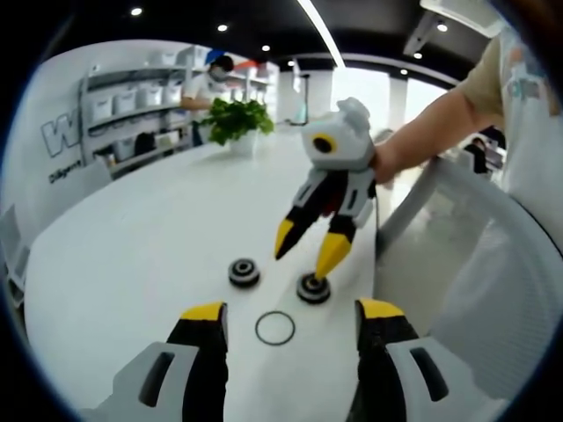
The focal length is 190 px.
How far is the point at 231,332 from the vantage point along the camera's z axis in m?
0.173

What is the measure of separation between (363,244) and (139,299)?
373 millimetres

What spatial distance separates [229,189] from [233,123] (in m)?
0.417

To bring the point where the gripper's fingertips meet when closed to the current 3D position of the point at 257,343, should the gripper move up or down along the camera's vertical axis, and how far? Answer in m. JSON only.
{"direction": "down", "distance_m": 0.076}

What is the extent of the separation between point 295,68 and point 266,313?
225.9 centimetres

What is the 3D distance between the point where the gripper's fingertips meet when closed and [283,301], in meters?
0.109

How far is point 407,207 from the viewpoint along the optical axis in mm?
283

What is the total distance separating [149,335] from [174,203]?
14.46 inches

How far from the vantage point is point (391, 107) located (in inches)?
152.30

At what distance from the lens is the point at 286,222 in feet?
0.737

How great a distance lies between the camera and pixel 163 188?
20.90 inches

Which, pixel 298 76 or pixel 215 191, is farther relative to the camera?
pixel 298 76

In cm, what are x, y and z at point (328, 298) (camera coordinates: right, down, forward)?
(5.1, 10.3, 21.7)

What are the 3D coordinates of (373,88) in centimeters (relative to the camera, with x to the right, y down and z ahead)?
(229.9, -347.1, 379.4)

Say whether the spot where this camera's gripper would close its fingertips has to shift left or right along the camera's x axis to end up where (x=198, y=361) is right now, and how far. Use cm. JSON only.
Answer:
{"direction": "left", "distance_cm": 3.7}

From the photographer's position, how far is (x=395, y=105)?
380.7 centimetres

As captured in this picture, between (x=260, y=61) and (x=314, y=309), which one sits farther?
(x=260, y=61)

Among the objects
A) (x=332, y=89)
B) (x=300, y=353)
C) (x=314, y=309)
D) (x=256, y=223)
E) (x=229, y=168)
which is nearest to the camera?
(x=300, y=353)

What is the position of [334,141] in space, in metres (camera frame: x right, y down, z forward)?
(0.049, -0.078, 0.181)

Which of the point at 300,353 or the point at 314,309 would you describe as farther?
the point at 314,309

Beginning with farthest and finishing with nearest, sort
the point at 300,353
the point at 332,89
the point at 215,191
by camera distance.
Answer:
the point at 332,89
the point at 215,191
the point at 300,353

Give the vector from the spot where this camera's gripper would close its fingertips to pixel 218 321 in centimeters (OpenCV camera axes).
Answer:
(-4.0, -0.4, -3.4)

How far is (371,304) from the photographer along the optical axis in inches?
3.60

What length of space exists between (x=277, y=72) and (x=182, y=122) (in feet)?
10.648

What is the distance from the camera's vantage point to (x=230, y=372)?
0.132m

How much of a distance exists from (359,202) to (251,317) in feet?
0.578

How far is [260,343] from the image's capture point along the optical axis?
6.51 inches
